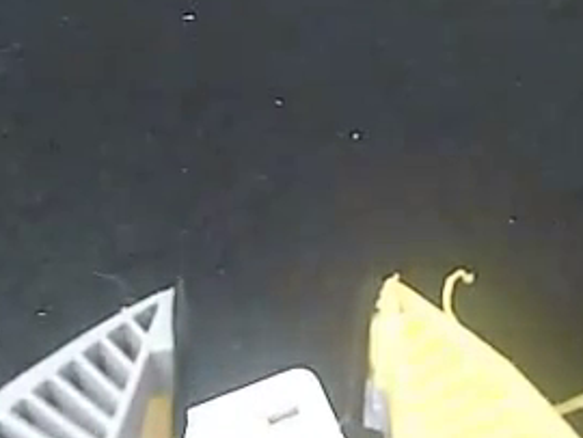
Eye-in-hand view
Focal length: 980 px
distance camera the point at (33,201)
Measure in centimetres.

24.1 centimetres

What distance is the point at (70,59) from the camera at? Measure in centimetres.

26.7 centimetres

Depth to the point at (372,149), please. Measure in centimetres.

25.5 centimetres

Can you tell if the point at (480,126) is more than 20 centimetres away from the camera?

yes

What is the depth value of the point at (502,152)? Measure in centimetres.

25.6 centimetres

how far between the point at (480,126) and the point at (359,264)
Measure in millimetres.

55 millimetres

